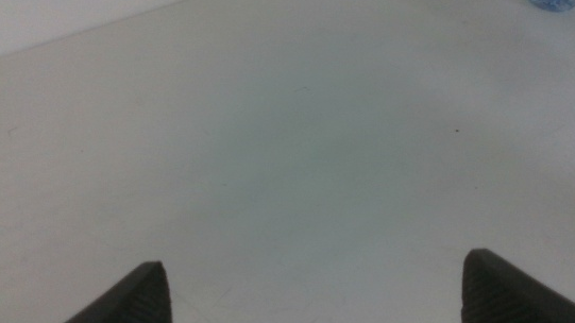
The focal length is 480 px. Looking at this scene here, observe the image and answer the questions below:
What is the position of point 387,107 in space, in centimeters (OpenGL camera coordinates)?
(9.8, 5.3, -47.0)

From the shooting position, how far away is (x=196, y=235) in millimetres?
376

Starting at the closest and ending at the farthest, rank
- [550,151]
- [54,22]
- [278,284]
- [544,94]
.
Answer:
[278,284] < [550,151] < [544,94] < [54,22]

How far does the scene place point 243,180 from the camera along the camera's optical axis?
1.355 ft

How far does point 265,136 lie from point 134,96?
144mm

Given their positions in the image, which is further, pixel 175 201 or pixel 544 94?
pixel 544 94

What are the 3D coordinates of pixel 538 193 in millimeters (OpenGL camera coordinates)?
(209, -27, -396)

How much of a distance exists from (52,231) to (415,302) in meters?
0.278

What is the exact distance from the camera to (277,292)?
0.342 metres

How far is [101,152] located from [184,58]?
0.149 metres

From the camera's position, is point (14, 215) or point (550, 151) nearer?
point (14, 215)

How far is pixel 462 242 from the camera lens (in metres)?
0.367

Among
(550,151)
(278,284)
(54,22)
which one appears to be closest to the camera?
(278,284)

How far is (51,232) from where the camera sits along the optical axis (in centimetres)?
38.0

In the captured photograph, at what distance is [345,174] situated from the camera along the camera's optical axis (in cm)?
41.5

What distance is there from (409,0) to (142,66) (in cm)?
33.1

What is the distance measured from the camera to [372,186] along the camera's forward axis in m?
0.405

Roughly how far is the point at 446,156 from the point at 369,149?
2.72 inches

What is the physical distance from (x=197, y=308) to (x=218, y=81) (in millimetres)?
249

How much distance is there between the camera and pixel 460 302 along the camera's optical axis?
335 millimetres

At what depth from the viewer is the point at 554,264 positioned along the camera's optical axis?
354 millimetres

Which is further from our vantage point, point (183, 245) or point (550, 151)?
point (550, 151)

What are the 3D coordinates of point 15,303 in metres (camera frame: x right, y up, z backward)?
(-0.188, -0.098, -0.340)
